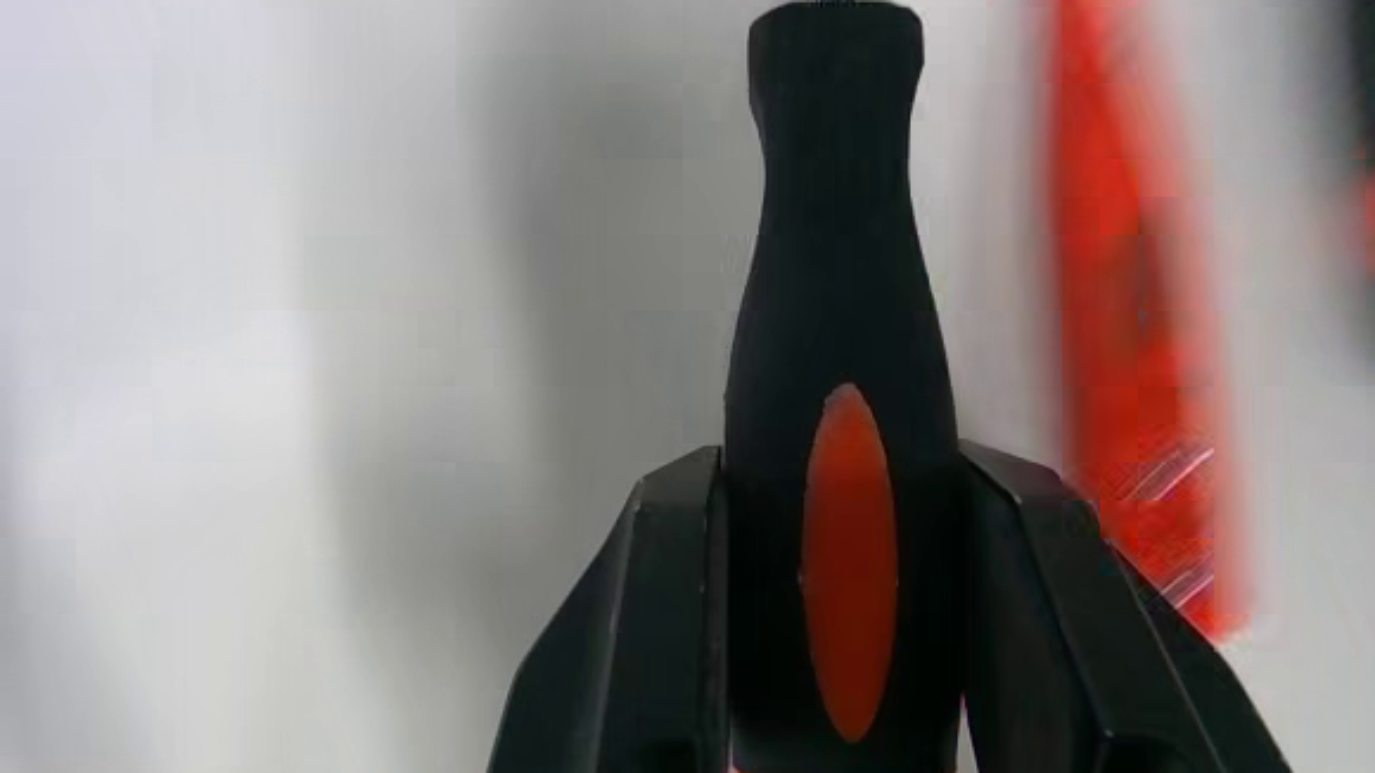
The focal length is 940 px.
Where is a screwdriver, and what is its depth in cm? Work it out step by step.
Pixel: (840, 401)
Edges: (728, 368), (946, 363)
Apparent span = sqrt((946 - 728)**2 + (368 - 363)**2) = 218 px
True span ~ 2.1 cm
Depth = focal length * true span / apparent span = 940 * 2.1 / 218 = 9.1 cm
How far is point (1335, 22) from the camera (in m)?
0.12
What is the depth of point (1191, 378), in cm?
10.9
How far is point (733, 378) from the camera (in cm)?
9.4
